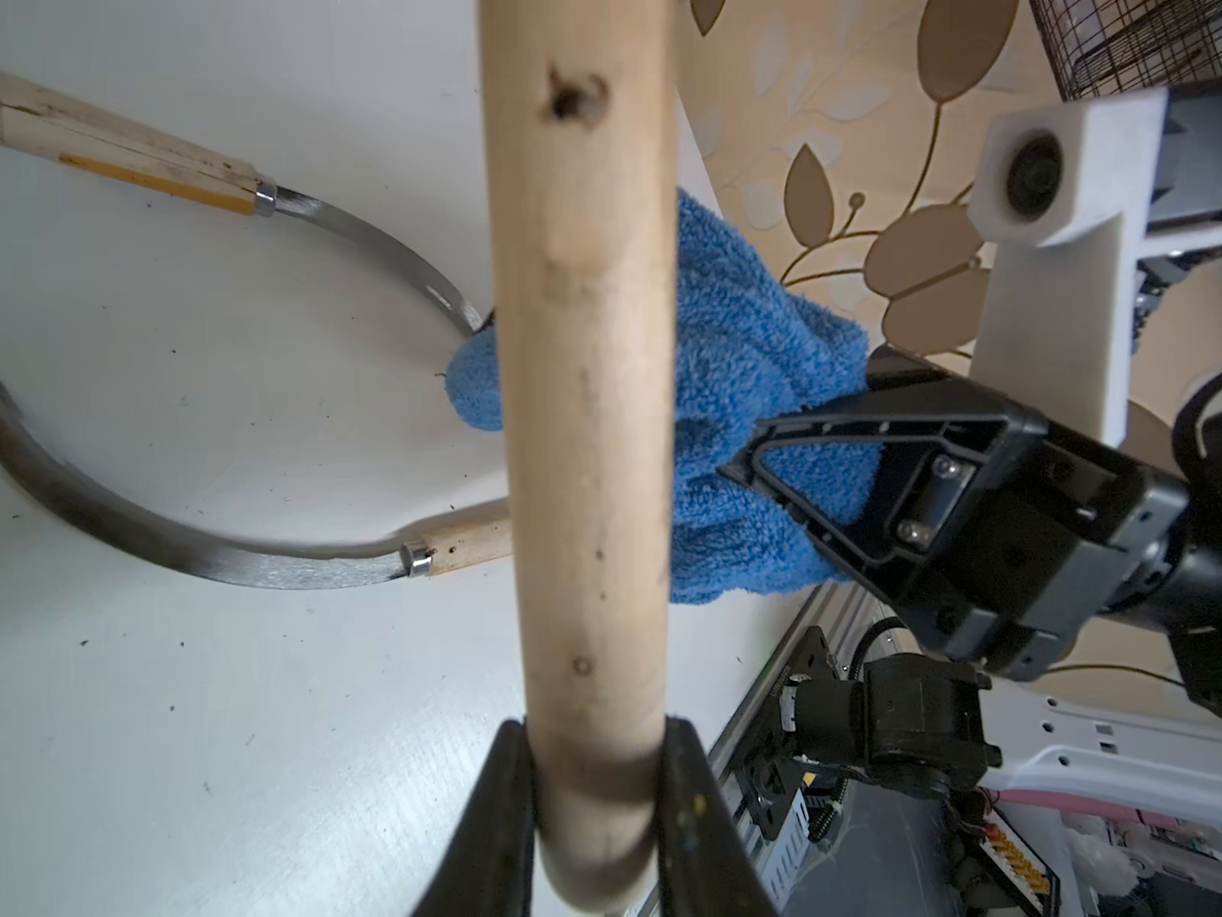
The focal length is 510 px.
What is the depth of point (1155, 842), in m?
0.832
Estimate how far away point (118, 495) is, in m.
0.192
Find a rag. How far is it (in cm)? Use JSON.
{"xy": [769, 354], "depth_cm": 14.2}
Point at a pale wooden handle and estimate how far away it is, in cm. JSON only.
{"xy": [194, 170], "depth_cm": 22.0}
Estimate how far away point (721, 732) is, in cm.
40.1
